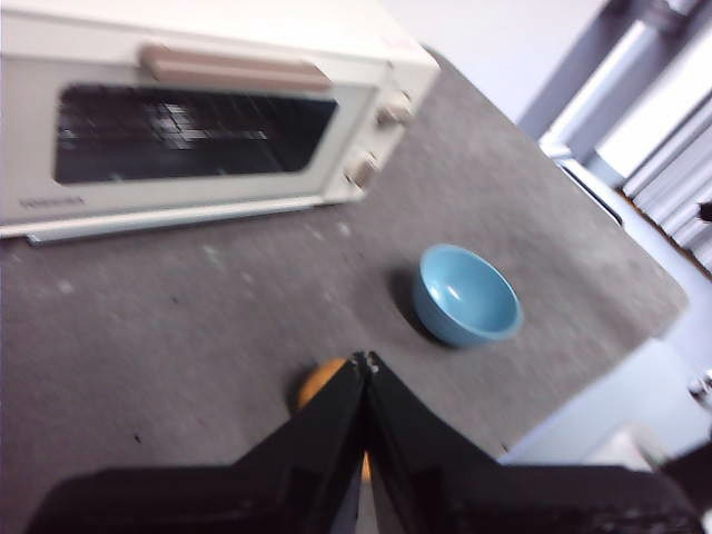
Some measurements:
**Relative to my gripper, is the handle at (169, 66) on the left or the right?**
Left

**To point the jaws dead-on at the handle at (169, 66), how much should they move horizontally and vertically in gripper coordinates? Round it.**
Left 5 inches and up 3 inches

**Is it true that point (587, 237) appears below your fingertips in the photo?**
No

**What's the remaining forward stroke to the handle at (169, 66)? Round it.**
9 inches

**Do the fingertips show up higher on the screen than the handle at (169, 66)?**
No

